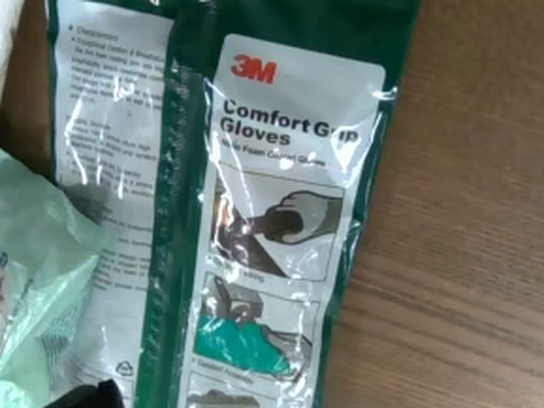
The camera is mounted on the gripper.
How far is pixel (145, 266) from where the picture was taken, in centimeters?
About 26.3 centimeters.
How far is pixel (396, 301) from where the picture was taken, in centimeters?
About 25.1 centimeters.
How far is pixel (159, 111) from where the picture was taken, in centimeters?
About 24.0 centimeters.
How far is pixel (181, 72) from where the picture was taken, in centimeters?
About 23.2 centimeters.
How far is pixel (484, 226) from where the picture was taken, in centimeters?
About 23.1 centimeters.
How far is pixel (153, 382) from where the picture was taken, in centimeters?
About 27.9 centimeters.
